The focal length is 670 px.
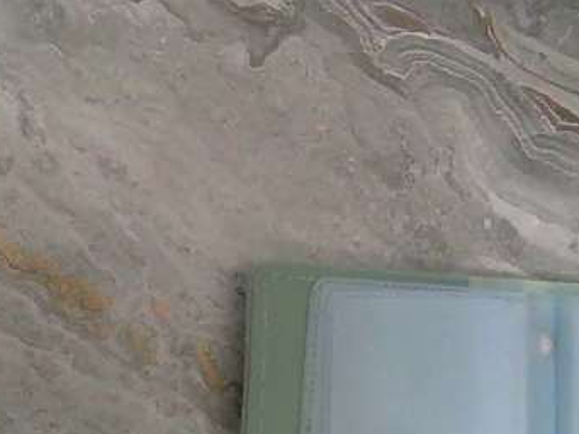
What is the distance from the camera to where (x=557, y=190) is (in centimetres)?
19.0

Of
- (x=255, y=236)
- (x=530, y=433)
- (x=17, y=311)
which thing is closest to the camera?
(x=17, y=311)

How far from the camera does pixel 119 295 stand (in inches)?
5.66

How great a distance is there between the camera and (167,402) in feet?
0.475

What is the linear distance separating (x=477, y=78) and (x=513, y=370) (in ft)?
0.251

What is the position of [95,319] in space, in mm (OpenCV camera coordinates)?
(-42, 22, 141)

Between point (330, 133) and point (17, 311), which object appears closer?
point (17, 311)

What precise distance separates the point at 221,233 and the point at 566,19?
4.61 inches

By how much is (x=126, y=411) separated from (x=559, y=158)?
13.2cm

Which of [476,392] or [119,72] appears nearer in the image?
[119,72]

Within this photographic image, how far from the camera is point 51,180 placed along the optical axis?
141 mm

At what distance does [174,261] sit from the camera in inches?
5.87

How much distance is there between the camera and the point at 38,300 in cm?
13.7

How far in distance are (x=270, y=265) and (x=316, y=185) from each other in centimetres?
2.4

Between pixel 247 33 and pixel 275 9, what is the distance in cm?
1.0

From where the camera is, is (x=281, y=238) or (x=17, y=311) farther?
(x=281, y=238)

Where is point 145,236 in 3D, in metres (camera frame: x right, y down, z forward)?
(-0.032, 0.004, 0.147)

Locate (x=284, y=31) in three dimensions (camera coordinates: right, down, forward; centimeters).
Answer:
(-0.2, -4.5, 16.5)

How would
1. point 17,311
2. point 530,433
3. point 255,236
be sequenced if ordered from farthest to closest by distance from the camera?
1. point 530,433
2. point 255,236
3. point 17,311

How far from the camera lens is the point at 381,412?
0.523ft

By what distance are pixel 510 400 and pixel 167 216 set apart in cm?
10.0

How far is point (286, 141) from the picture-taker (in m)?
0.162

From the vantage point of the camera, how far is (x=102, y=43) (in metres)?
0.149
